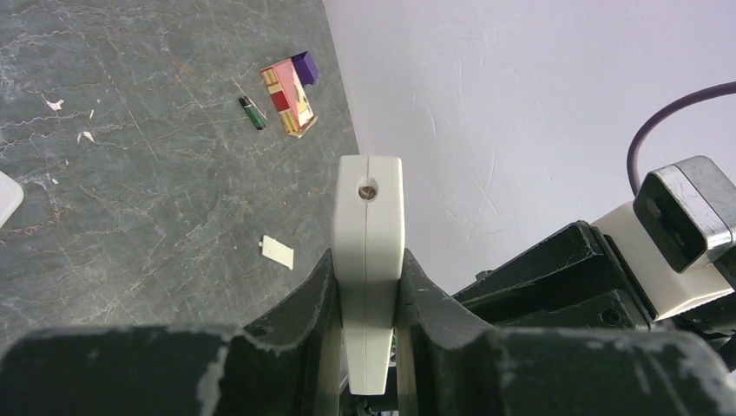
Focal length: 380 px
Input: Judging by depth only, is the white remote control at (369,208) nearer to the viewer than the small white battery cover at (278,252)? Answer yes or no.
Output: yes
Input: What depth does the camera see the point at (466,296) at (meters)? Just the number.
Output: 0.212
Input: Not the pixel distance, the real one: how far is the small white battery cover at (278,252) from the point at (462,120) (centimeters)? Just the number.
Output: 51.0
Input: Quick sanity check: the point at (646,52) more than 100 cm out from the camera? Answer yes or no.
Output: no
